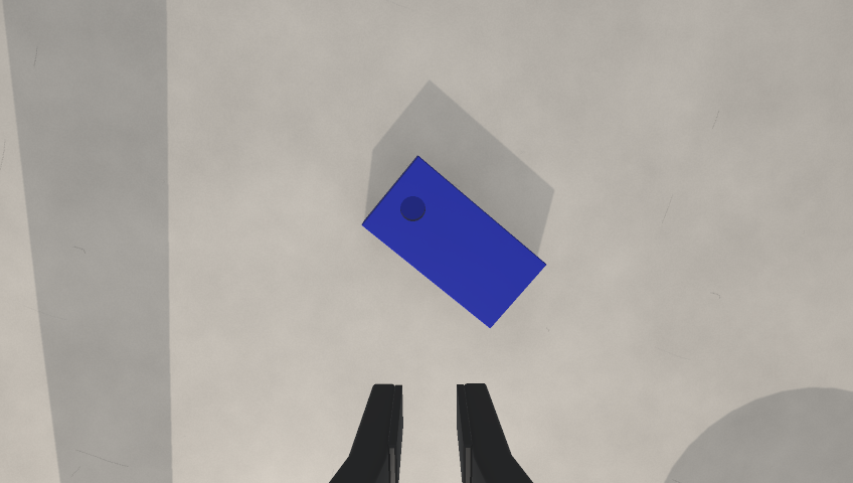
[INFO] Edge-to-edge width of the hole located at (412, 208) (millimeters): 12
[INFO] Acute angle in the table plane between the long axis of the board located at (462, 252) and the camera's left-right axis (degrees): 40
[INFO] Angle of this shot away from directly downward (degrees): 10
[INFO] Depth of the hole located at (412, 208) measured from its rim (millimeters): 8
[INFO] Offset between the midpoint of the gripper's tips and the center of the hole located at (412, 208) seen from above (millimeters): 36
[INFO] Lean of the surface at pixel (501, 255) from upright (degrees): 90
